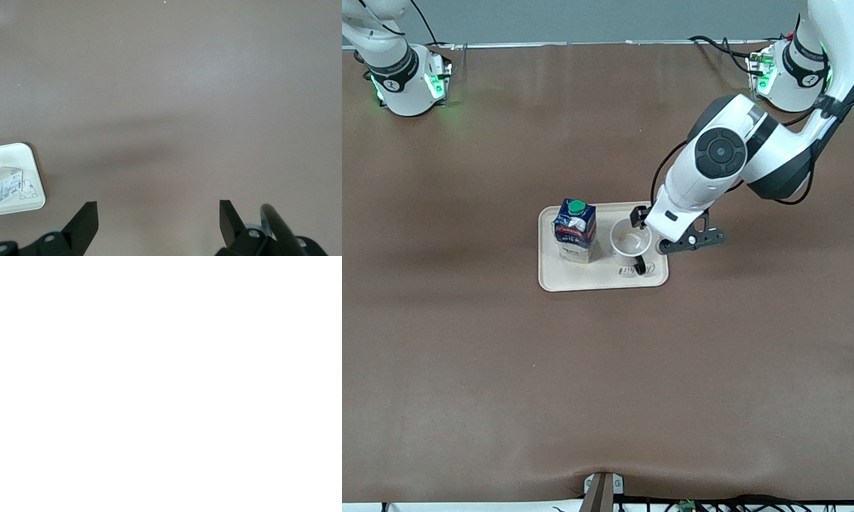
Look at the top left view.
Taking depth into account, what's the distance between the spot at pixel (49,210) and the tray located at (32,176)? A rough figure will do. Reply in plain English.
Best guess: 5 inches.
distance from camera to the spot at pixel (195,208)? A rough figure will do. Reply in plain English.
Around 25 inches.
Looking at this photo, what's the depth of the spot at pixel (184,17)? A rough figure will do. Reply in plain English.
It's about 21 inches away.
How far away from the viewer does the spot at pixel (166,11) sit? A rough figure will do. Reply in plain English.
It's roughly 21 inches from the lens.
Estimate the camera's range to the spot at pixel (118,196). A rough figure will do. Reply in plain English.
Estimated at 25 inches.
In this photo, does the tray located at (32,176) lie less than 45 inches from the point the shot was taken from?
Yes.
